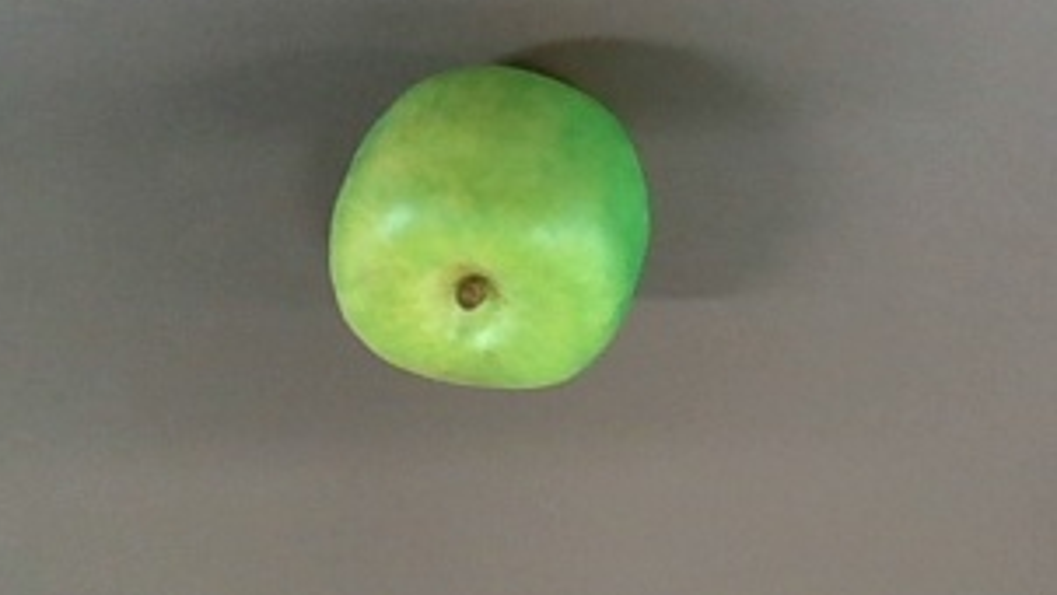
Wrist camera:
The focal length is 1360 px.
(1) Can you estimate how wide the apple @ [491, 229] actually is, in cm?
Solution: about 7.4 centimetres
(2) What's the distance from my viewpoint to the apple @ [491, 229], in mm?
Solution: about 312 millimetres
